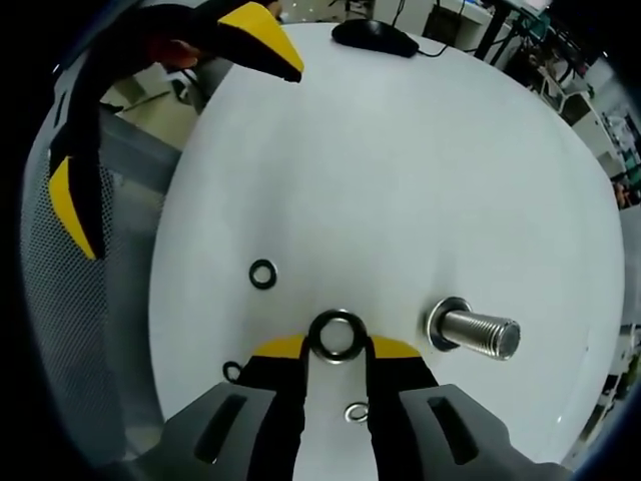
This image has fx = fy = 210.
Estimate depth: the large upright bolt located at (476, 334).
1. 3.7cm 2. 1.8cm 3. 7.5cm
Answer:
3
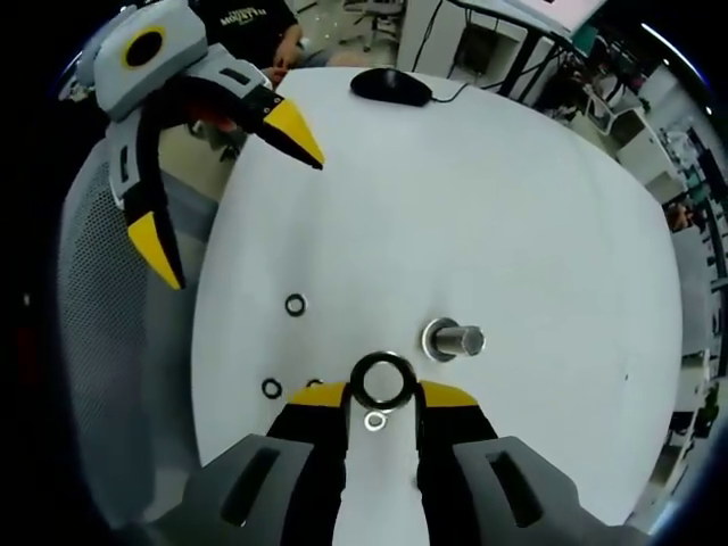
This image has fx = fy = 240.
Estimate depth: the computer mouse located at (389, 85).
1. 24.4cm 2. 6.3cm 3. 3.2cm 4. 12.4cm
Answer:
1
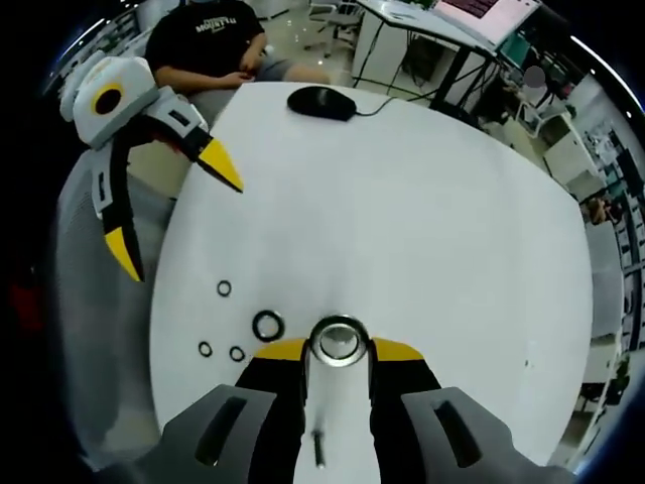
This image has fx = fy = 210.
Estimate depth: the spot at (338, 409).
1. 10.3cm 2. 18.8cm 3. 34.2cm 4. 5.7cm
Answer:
2
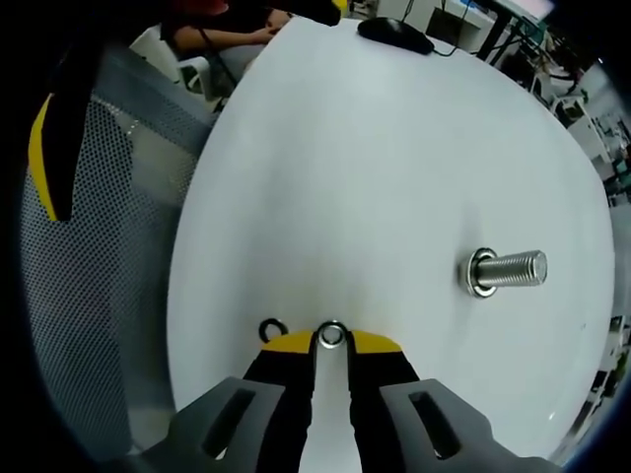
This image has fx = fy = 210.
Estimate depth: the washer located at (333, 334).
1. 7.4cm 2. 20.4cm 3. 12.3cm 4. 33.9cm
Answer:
3
